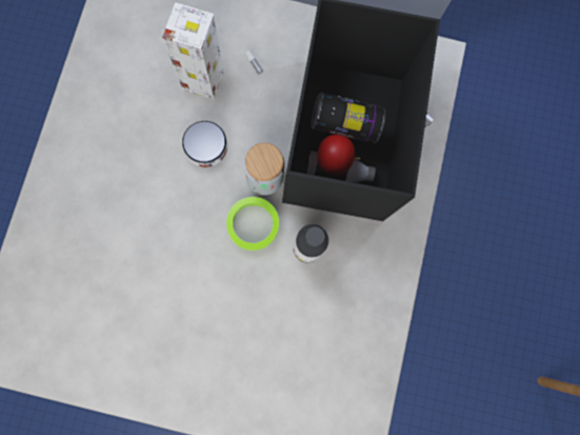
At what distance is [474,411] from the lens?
156.4 cm

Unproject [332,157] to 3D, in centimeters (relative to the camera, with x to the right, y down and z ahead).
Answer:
(7.3, -10.4, 89.6)

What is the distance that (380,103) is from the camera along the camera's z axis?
3.410 ft

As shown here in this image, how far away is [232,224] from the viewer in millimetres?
962

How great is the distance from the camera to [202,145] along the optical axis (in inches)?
38.39

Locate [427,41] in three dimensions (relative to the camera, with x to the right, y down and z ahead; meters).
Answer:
(0.234, -0.298, 0.877)

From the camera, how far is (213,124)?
3.226 feet

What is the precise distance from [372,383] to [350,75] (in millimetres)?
603

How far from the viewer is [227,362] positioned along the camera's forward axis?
0.942 metres

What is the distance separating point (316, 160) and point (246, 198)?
0.149m

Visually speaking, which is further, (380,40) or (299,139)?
(299,139)

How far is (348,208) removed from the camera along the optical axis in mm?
936

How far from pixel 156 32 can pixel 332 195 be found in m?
0.517

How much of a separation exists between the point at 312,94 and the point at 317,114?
161mm

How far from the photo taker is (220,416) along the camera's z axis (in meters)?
0.925

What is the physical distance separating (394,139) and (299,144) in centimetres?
18.7

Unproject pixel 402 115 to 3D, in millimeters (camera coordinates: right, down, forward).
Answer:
(213, -193, 978)

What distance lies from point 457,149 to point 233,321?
108.6 centimetres

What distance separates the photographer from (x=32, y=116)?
1.666 m
